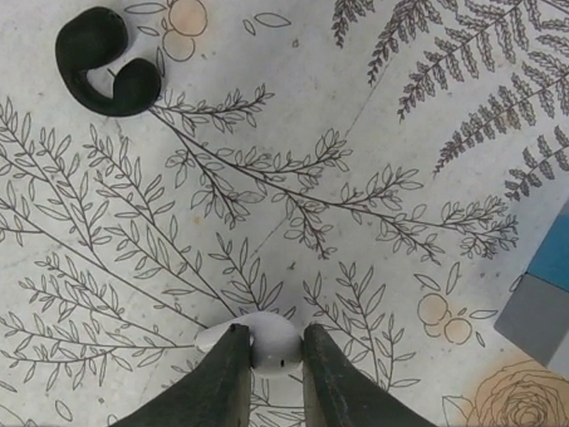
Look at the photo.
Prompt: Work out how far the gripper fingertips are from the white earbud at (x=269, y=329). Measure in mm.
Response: It's 4 mm.

